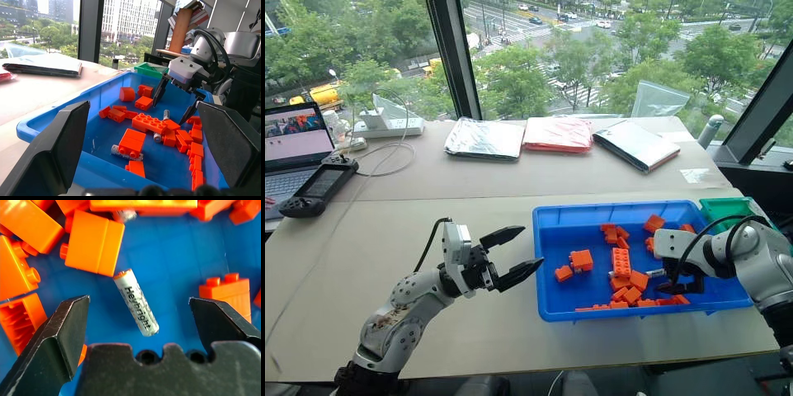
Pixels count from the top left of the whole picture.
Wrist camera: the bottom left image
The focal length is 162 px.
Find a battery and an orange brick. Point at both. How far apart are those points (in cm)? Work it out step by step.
Battery: pixel (136, 302), depth: about 10.9 cm
Orange brick: pixel (94, 243), depth: about 9.7 cm
Gap across the image: about 4.5 cm
Depth gap = 10.9 - 9.7 = 1.2 cm
Distance = sqrt(gap across the image^2 + depth gap^2) = sqrt(4.5^2 + 1.2^2) = 4.7 cm
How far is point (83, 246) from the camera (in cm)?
9.7
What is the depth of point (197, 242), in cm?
12.2
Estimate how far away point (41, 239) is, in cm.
9.3
